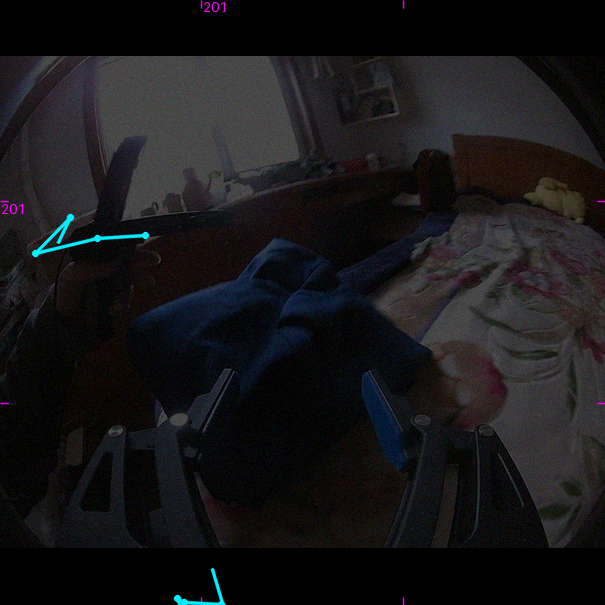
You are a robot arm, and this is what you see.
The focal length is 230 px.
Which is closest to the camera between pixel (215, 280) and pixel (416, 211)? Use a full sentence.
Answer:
In the depth comparison of pixel (215, 280) and pixel (416, 211), the closer one is pixel (215, 280).
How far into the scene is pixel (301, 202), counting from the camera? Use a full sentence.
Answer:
The distance between the camera and pixel (301, 202) comes out to 998 mm.
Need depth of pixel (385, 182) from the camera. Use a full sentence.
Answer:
In this image, the depth of pixel (385, 182) is roughly 1321 mm.
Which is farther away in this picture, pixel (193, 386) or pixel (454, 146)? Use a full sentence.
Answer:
Comparing pixel (193, 386) with pixel (454, 146), the object at greater depth is pixel (454, 146).
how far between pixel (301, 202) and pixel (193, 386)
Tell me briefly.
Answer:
The estimated distance from pixel (193, 386) to pixel (301, 202) is 1009 mm.
